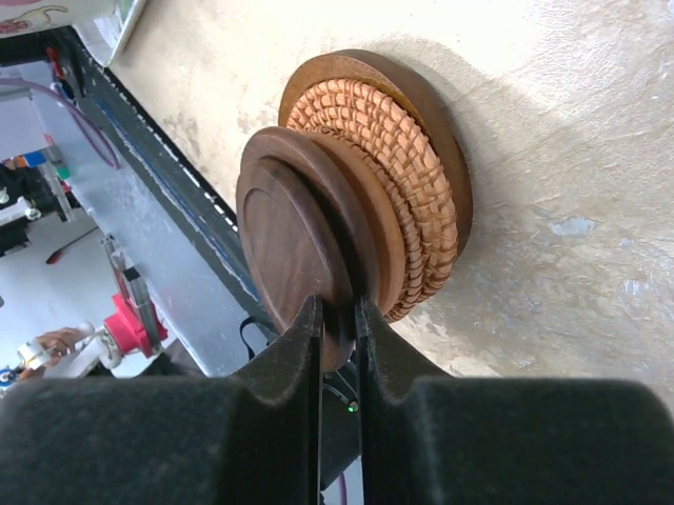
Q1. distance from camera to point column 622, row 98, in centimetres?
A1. 12.0 cm from the camera.

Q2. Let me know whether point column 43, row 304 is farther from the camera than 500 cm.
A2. No

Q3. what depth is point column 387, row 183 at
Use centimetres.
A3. Roughly 15.7 cm.

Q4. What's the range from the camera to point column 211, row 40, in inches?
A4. Approximately 10.6 in.

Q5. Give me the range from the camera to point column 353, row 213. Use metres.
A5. The depth is 0.142 m.

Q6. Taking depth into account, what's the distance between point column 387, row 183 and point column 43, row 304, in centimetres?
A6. 304.0 cm

